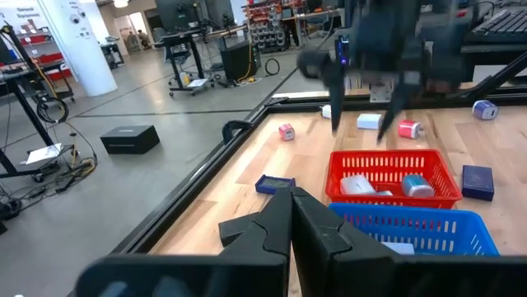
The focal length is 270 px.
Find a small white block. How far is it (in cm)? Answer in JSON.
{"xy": [356, 185], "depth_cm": 39.2}
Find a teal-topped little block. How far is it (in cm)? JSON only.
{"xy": [417, 186], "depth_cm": 36.4}
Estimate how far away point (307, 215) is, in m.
0.08
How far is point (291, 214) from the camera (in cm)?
8.2
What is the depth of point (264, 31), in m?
4.82
